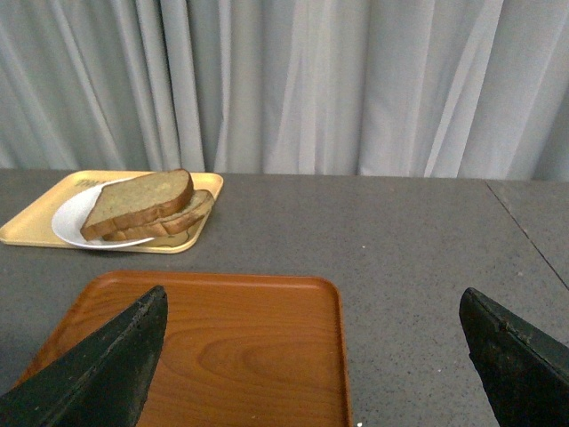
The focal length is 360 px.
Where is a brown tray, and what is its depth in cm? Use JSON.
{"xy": [28, 229], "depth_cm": 55.4}
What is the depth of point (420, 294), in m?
0.426
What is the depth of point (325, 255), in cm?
48.8
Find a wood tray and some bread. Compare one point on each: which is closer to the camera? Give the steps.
Wood tray: pixel (253, 355), depth ≈ 35.7 cm
Bread: pixel (129, 204), depth ≈ 47.9 cm
Depths: 35.7 < 47.9
Closer: wood tray
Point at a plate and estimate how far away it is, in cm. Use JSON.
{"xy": [68, 220], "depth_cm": 53.9}
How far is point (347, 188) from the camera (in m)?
0.647
